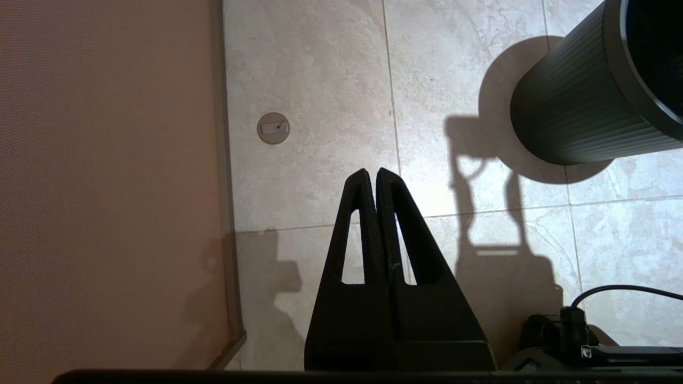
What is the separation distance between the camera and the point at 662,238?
0.63 meters

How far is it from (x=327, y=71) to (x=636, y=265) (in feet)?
2.20

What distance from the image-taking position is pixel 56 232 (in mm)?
255

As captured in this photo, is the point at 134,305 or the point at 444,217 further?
the point at 444,217

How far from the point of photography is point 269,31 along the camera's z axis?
0.66 meters

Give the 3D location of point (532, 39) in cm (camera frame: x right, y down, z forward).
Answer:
(37.4, -30.2, 65.8)

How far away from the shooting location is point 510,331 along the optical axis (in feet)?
2.02

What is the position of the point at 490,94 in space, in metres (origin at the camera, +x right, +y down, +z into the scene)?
(0.289, -0.195, 0.652)

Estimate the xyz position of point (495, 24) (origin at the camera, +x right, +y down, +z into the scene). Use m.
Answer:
(0.305, -0.333, 0.662)

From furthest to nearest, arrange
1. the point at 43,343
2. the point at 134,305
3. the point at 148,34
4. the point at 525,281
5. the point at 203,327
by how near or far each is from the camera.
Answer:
1. the point at 525,281
2. the point at 203,327
3. the point at 148,34
4. the point at 134,305
5. the point at 43,343

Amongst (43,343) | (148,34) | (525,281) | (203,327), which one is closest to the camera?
(43,343)

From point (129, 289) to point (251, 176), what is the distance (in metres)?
0.33

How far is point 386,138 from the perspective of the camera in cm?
64.5

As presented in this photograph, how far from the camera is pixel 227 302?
1.850ft

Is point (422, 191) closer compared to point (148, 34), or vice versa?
point (148, 34)

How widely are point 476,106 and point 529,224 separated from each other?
9.35 inches

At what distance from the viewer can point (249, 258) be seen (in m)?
0.61

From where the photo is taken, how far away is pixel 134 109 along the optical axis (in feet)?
1.17

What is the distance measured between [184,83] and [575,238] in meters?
0.70

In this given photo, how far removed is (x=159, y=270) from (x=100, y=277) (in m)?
0.09

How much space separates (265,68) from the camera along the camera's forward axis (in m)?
0.65

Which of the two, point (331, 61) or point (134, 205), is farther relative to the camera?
point (331, 61)

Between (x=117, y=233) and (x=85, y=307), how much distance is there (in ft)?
0.23
